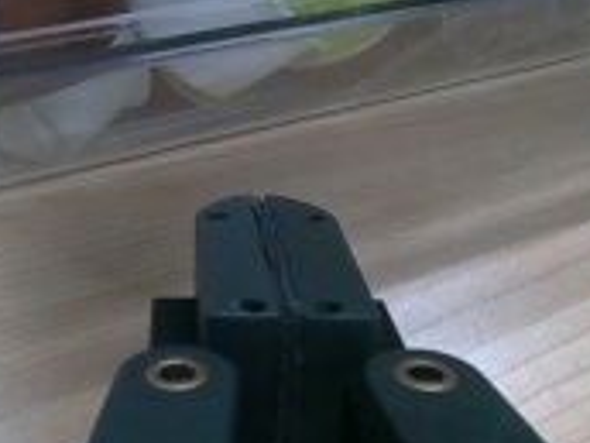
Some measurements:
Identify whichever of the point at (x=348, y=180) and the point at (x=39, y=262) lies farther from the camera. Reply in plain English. That would be the point at (x=348, y=180).
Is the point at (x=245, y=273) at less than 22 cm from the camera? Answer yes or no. Yes
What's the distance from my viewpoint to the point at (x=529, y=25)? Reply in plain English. I'd say 22.9 cm.
